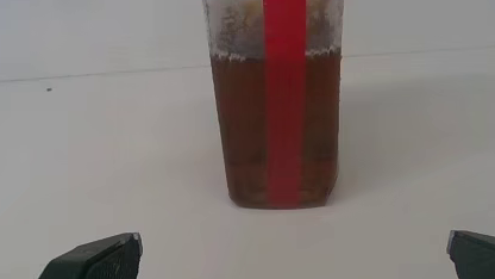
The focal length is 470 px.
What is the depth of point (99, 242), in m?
0.095
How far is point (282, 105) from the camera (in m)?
0.165
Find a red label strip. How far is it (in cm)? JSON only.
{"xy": [280, 28], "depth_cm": 15.1}
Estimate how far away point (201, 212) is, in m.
0.194
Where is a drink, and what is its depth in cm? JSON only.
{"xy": [238, 75], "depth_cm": 16.1}
